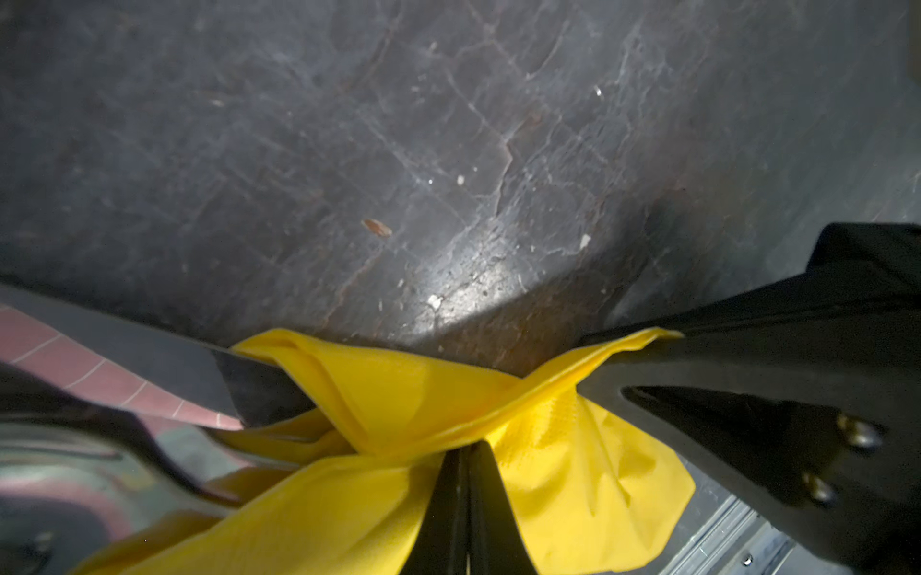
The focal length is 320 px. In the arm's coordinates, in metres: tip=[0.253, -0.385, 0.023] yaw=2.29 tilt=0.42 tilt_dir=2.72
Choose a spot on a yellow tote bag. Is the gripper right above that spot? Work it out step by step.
Yellow tote bag: pixel (599, 486)
Spot straight below the gripper: (448, 430)
Offset right in the picture ≈ 0.049 m
Offset up in the picture ≈ -0.023 m
Picture right, in the arm's axes = (cos(yaw), sin(yaw)) = (cos(2.29), sin(2.29)) = (-0.659, 0.752)
Picture up, in the arm's axes = (-sin(yaw), cos(yaw)) = (-0.752, -0.659)
Move = offset right · picture right + offset up · picture up = 0.049 · (-0.659, 0.752) + (-0.023) · (-0.752, -0.659) = (-0.015, 0.052) m
Goal = tip + move = (0.253, -0.385) + (-0.015, 0.052) = (0.238, -0.333) m
Distance to move = √((-0.015)² + 0.052²) = 0.054 m
Lined up (within 0.02 m)? 0.054 ≥ 0.02, so no
